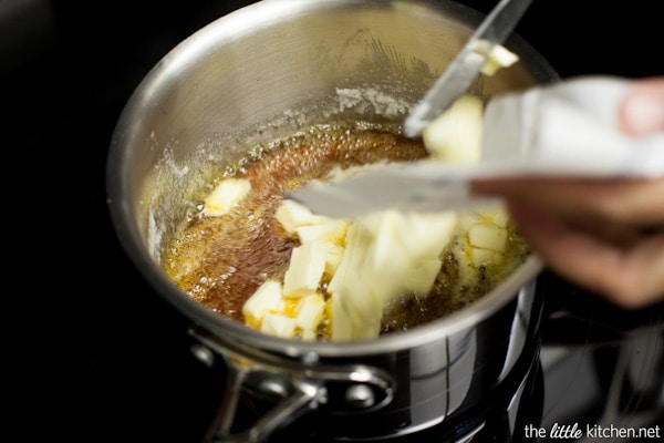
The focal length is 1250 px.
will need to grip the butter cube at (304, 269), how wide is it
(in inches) 0.6 in.
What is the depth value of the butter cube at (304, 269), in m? 0.584 m.
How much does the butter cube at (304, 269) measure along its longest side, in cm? 2.8 cm.
